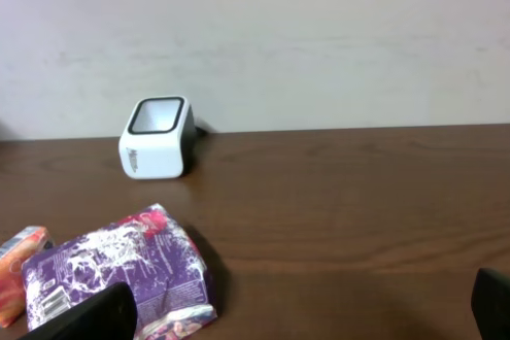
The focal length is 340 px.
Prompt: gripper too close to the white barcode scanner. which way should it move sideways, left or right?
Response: Right

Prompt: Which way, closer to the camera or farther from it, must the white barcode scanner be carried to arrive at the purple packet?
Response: Closer

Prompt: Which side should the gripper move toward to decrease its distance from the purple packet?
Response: Left

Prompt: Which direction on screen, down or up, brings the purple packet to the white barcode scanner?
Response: Up

